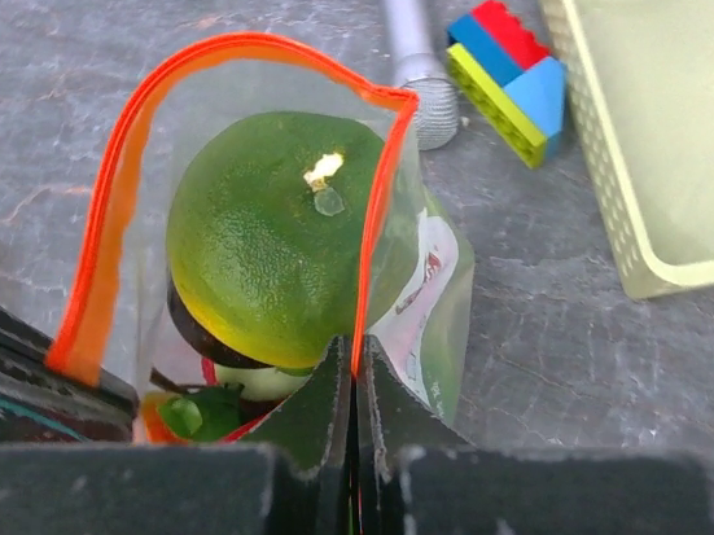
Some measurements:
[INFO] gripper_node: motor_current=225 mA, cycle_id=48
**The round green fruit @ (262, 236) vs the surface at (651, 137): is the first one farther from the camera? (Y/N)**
N

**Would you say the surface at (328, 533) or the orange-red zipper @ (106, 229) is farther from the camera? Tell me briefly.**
Farther: the orange-red zipper @ (106, 229)

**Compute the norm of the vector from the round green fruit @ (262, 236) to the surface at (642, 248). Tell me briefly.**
My estimate is 21.4cm.

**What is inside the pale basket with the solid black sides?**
The basket's sides are pale yellow-green with small holes, not solid black, and the part in view looks empty.

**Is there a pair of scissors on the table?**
No, none is visible.

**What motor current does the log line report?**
225 mA

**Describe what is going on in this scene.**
A gripper is at the orange-red edge of an open see-through bag that holds a large round green fruit and other colourful items. Behind the bag, on a grey marbled surface, are a grey microphone-like object, some colourful toy bricks and part of a pale basket.

